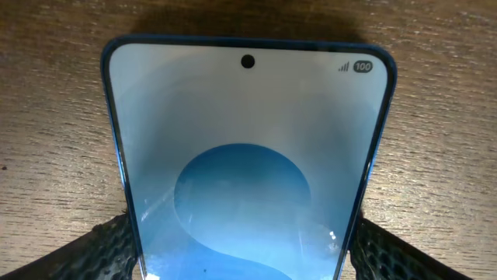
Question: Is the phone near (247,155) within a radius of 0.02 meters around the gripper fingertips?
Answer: Nope

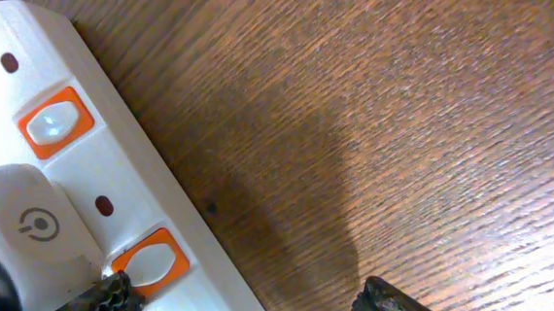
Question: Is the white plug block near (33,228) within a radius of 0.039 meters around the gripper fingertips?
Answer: Nope

